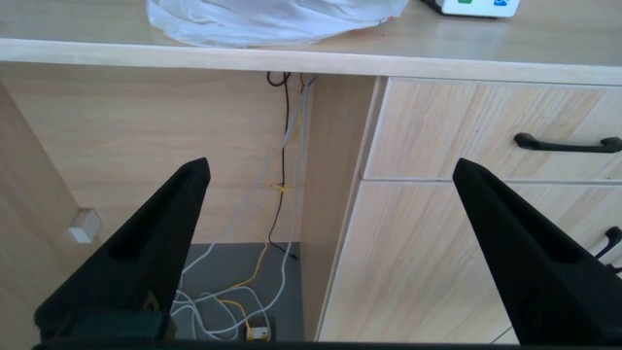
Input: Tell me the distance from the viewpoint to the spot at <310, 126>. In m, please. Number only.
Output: 0.85
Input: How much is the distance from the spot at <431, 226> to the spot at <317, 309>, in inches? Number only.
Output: 15
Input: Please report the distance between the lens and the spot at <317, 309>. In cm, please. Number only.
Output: 72
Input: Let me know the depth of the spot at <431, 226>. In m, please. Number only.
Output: 0.46
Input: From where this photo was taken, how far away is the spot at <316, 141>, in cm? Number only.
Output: 75
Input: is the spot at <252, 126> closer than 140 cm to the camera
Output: yes
